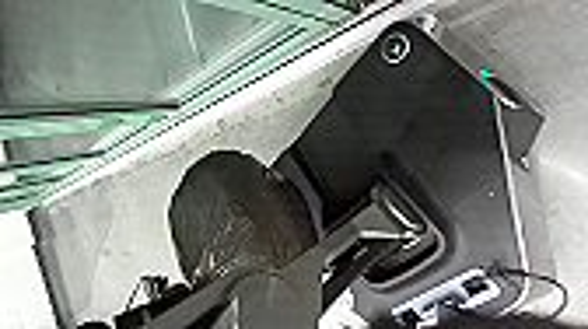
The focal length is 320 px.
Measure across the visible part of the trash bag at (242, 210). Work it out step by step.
True size ≈ 23.5 cm
Edges: (174, 229), (299, 196)
Size in pixels = √((299 − 174)² + (229 − 196)²) = 129 px
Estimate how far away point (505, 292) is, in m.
0.547
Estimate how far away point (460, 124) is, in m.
0.574
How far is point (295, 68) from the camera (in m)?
1.192
